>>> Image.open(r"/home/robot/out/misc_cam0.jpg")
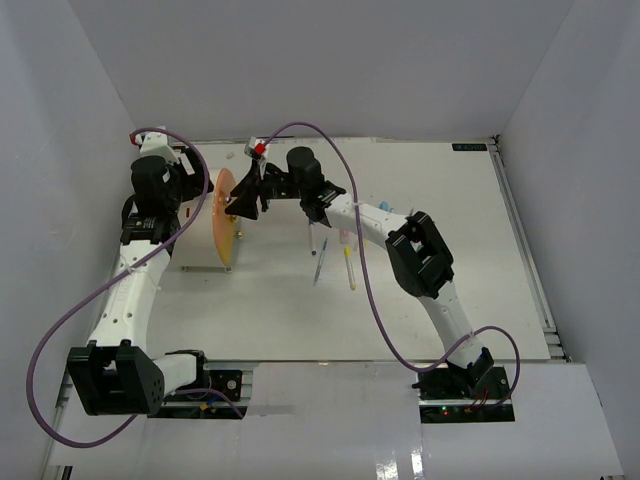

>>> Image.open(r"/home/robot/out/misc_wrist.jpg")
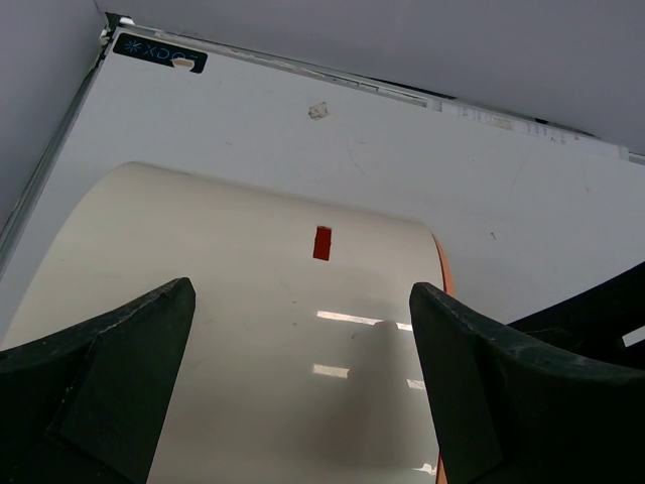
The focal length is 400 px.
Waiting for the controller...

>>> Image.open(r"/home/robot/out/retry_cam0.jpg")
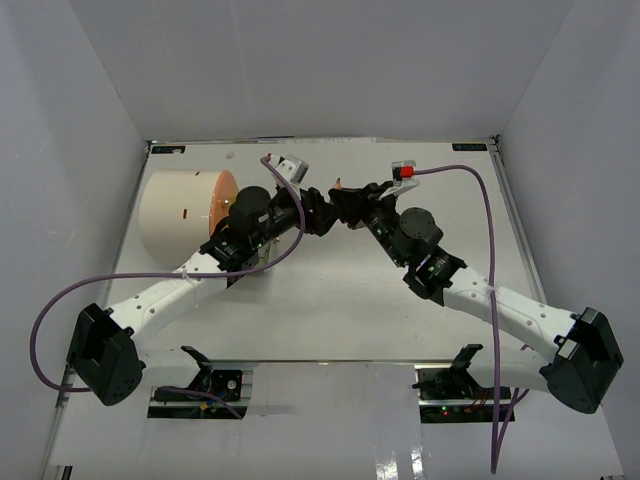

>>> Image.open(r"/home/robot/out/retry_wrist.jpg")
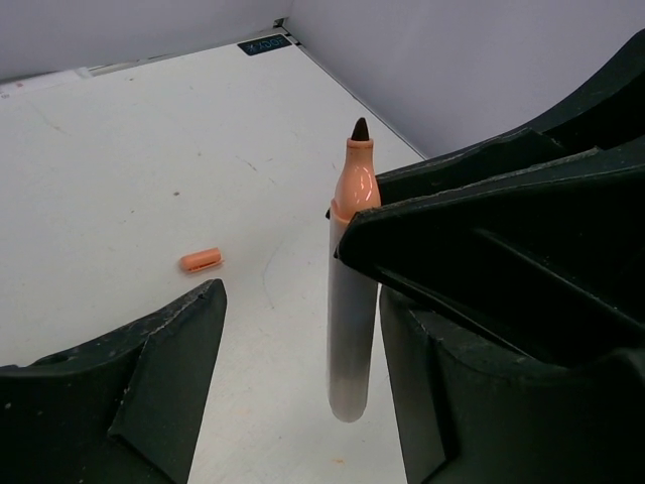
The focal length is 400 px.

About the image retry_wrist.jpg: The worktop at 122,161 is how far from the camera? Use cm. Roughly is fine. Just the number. 47
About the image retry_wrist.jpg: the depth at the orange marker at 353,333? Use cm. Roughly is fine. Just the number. 12
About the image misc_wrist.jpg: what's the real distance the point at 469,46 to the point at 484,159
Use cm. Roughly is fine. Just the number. 14
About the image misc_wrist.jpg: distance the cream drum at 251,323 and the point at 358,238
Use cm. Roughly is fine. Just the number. 7
